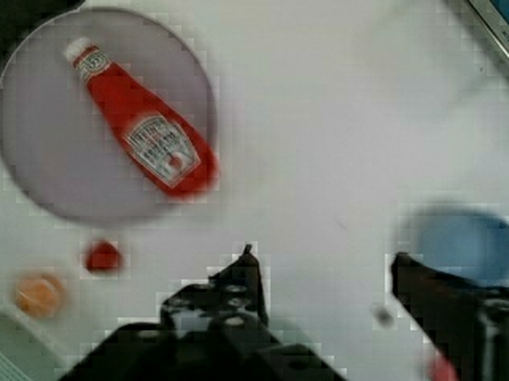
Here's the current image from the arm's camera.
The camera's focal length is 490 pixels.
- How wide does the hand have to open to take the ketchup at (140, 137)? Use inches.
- ~2.4 in
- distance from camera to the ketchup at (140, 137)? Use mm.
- ~525 mm
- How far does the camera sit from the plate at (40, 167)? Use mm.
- ~549 mm
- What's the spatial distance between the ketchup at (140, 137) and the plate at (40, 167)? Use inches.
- ~4.8 in
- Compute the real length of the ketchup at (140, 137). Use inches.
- ~8.5 in
